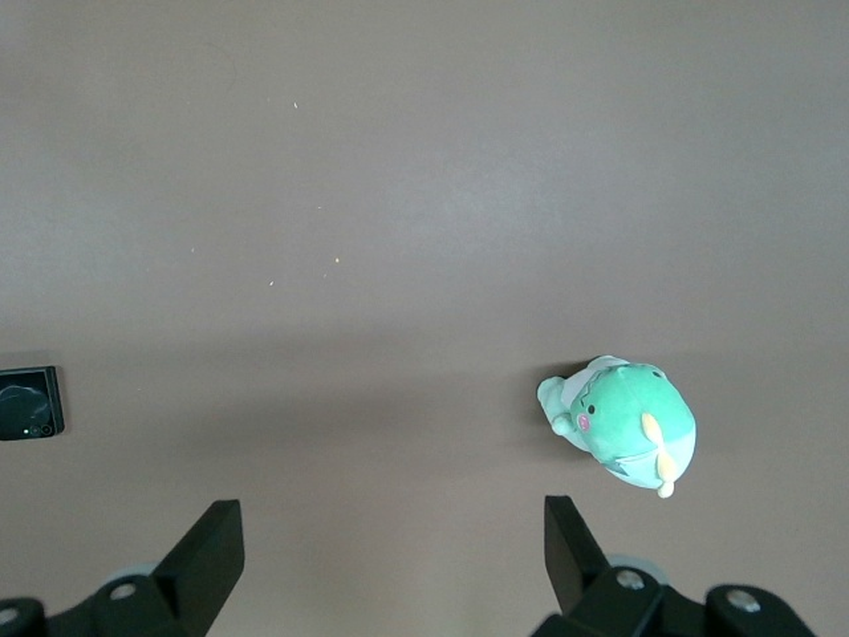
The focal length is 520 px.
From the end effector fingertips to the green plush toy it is 33 cm.
